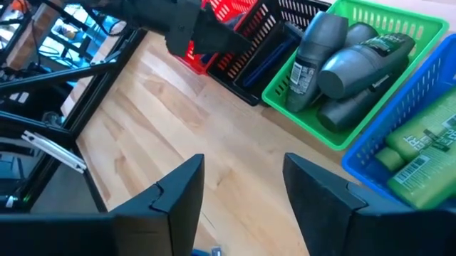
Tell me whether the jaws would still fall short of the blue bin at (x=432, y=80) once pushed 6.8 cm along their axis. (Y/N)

Y

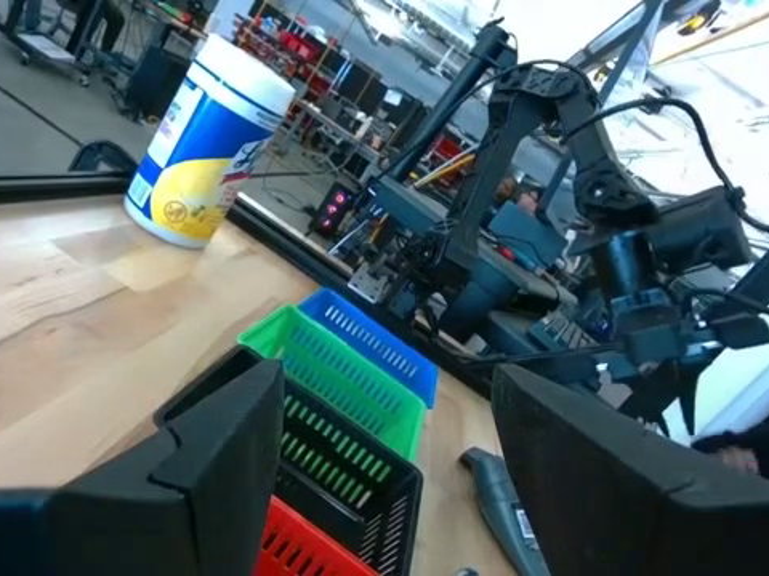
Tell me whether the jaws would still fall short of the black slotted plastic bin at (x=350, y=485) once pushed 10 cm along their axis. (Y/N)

Y

